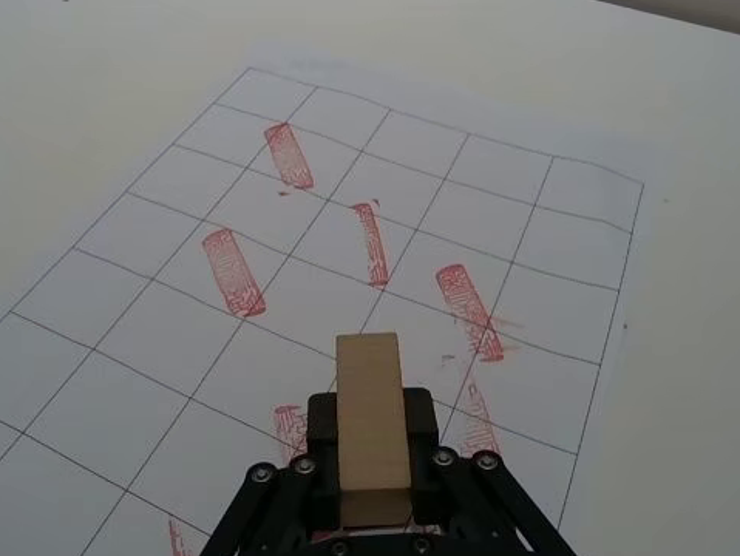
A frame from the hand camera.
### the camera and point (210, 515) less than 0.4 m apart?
Yes.

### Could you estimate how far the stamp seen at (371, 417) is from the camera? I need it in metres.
0.157

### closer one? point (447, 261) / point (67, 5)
point (447, 261)

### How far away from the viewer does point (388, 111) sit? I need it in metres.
0.260

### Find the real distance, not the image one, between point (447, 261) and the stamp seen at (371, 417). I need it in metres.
0.080

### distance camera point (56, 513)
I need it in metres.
0.176

